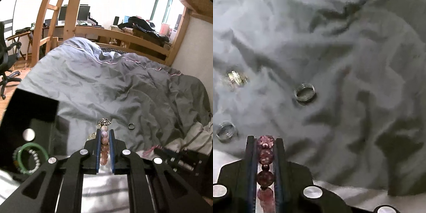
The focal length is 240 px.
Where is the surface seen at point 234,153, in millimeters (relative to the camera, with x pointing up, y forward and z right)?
(-42, 196, -72)

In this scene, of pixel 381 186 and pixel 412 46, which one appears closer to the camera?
pixel 381 186

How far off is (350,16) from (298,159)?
22.3cm

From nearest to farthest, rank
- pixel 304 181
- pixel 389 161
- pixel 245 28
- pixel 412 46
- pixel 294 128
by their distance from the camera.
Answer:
pixel 304 181 < pixel 389 161 < pixel 294 128 < pixel 412 46 < pixel 245 28

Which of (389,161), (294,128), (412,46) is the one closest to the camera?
(389,161)

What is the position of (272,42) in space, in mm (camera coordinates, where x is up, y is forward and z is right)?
(72, 258, -51)

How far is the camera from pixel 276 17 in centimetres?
31.9

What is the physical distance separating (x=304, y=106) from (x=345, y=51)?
7.7cm

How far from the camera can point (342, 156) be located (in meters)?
0.193

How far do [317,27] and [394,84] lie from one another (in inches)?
5.80

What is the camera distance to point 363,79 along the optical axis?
230 millimetres

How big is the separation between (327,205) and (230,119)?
167 millimetres

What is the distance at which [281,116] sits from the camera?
0.217m

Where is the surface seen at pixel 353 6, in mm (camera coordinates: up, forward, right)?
(142, 324, 55)

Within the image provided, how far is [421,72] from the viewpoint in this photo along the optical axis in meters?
0.224

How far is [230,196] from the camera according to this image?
76 mm

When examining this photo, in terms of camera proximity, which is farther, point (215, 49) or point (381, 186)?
point (215, 49)

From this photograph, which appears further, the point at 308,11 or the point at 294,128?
the point at 308,11

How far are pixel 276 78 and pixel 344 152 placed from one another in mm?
105

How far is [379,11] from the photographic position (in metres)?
0.299

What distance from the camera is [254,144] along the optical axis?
111mm

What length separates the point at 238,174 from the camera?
89 mm

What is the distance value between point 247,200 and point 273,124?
0.138 m
